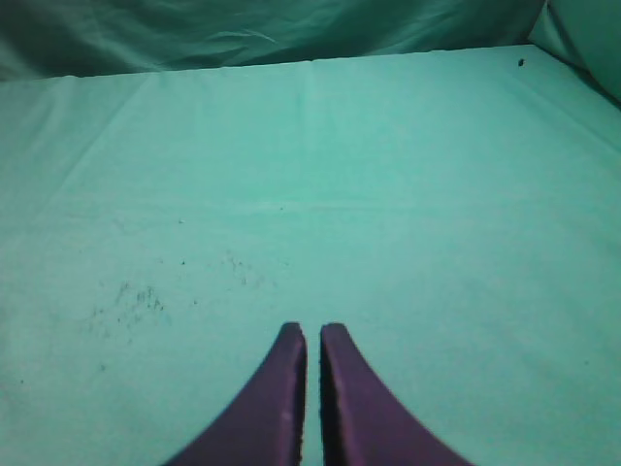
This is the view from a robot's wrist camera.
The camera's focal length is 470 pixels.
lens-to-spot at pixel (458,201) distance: 38.8cm
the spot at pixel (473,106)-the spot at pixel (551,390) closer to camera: the spot at pixel (551,390)
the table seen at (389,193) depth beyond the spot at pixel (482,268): 8.0cm
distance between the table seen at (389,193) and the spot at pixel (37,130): 43.8cm
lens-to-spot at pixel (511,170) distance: 41.5cm
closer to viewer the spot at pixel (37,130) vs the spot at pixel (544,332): the spot at pixel (544,332)
